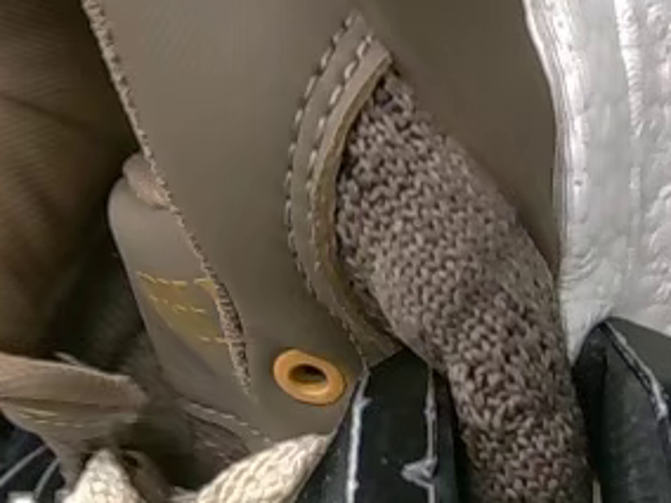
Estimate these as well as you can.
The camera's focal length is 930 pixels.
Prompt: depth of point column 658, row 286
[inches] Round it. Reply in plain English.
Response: Point column 658, row 286 lies at roughly 4 in from the camera.

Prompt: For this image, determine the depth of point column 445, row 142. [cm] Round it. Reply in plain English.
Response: The z-distance from the camera to point column 445, row 142 is 8 cm.

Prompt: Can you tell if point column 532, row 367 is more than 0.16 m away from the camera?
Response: no

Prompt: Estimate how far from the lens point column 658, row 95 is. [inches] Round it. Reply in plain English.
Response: Looking through the camera, point column 658, row 95 is about 4 in away.

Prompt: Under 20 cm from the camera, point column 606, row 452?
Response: yes

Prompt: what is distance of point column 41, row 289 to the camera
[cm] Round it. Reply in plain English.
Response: Point column 41, row 289 has a depth from the camera of 14 cm.

